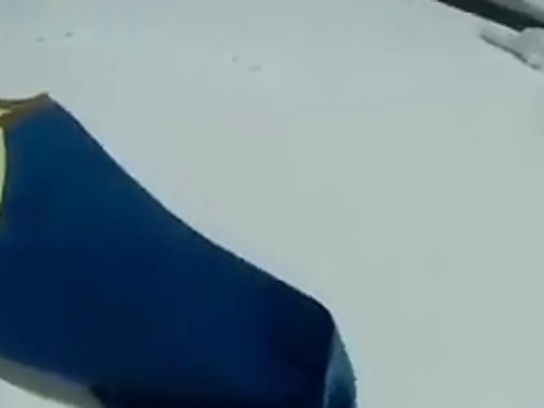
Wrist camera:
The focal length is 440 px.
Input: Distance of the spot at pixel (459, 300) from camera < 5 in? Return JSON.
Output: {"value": false}
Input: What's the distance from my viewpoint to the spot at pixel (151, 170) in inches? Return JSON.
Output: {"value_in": 10.3}
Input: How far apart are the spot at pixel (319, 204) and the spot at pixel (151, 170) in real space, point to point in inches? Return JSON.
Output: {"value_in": 4.0}
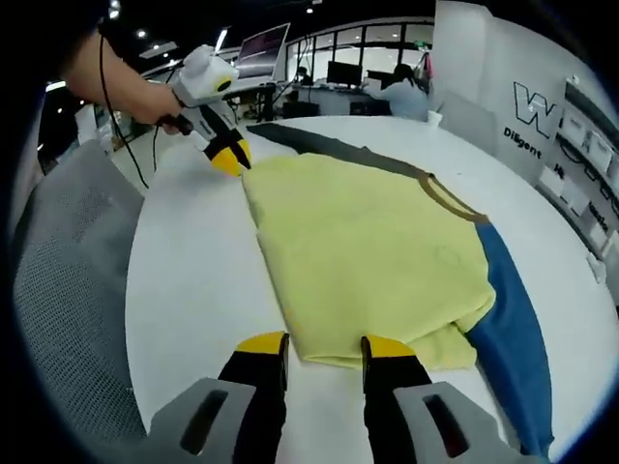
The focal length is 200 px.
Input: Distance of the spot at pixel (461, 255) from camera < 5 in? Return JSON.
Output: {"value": false}
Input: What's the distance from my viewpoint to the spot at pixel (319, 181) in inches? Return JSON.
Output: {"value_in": 10.5}
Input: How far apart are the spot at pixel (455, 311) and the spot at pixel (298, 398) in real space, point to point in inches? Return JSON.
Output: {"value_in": 5.2}
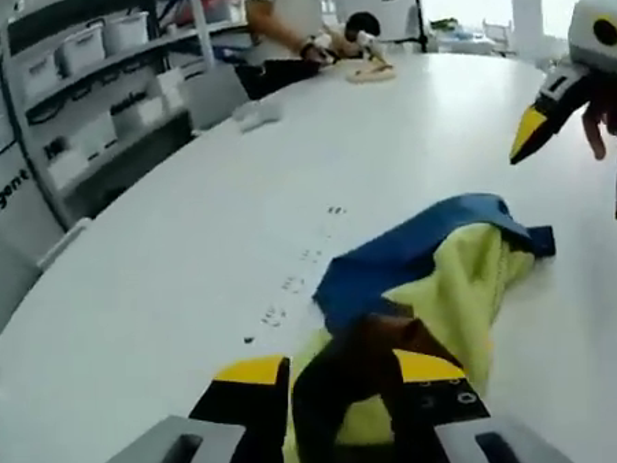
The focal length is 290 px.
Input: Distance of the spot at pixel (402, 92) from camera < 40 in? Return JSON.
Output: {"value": true}
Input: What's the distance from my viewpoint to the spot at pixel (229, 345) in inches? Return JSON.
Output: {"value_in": 9.8}
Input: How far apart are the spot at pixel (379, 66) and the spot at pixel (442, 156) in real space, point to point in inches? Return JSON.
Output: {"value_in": 33.4}
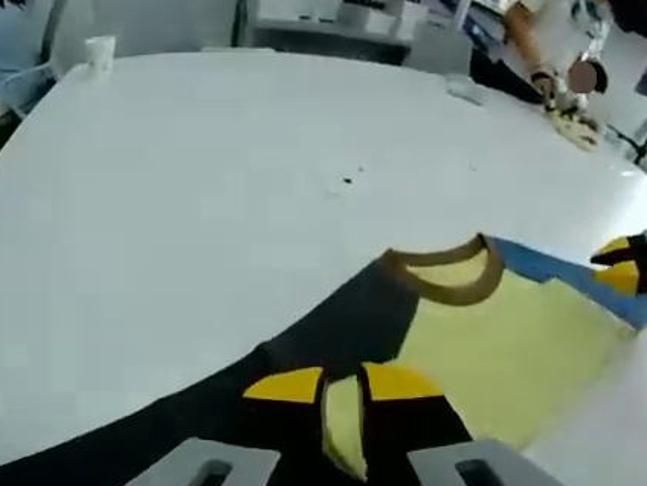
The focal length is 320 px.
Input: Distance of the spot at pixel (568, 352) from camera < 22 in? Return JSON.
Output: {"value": true}
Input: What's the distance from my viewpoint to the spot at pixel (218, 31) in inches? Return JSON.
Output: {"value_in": 74.7}
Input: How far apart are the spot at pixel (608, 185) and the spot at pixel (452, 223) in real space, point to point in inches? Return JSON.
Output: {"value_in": 28.3}
